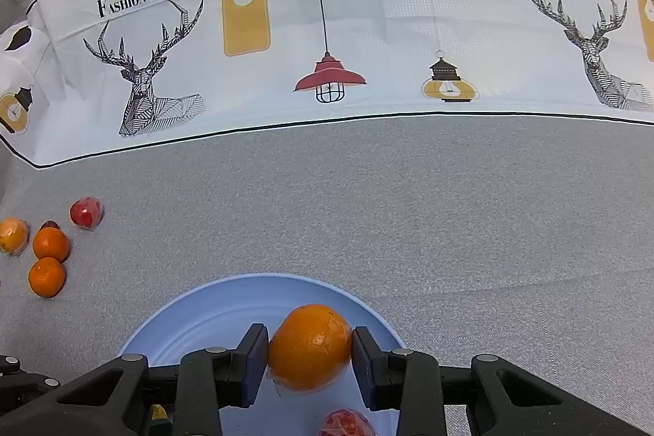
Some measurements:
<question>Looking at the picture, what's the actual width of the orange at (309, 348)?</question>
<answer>~0.028 m</answer>
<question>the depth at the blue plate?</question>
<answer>~0.252 m</answer>
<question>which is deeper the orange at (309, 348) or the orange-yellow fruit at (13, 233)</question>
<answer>The orange-yellow fruit</answer>
